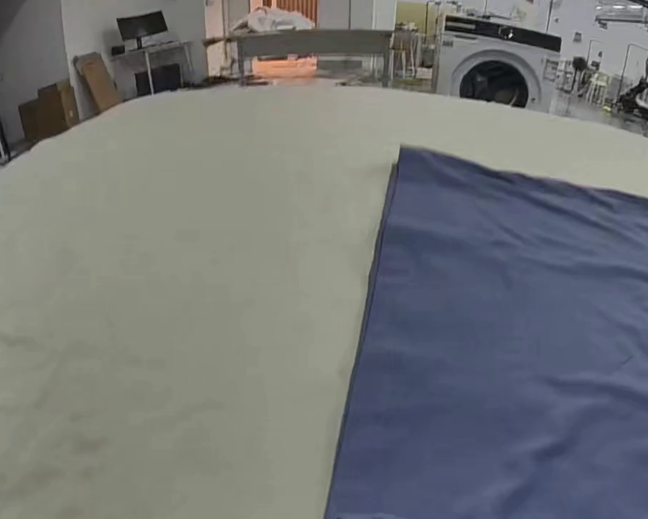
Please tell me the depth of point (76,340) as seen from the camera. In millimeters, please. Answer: 219 mm
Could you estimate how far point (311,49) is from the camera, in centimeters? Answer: 191.5 cm
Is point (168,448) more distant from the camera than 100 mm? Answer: yes
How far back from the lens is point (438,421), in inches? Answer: 6.4 in
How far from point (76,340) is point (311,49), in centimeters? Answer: 202.0 cm
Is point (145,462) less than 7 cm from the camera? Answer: no
